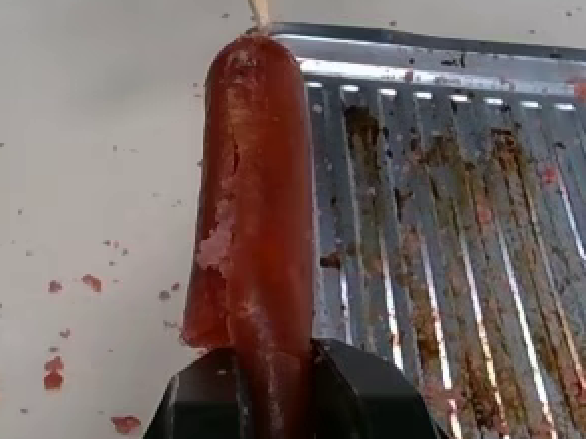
Query: what is distance of the reddish-brown sausage at (254, 204) to the camera
Give it in mm.
Result: It's 105 mm away.
Query: quick q: the spot at pixel (484, 61) under 200 mm from the cam?
Result: no
Query: What's the depth of the spot at pixel (508, 323) in this frame in mm?
Result: Around 215 mm.
Query: Report the depth value at the spot at pixel (435, 21). Give it in mm.
Result: 302 mm or so.
Query: Depth of the spot at pixel (65, 7) from the viewer in mm?
Result: The camera is 276 mm from the spot at pixel (65, 7).
Query: Taking 180 mm as the threshold, is the spot at pixel (95, 131) beyond it from the camera?
Result: yes
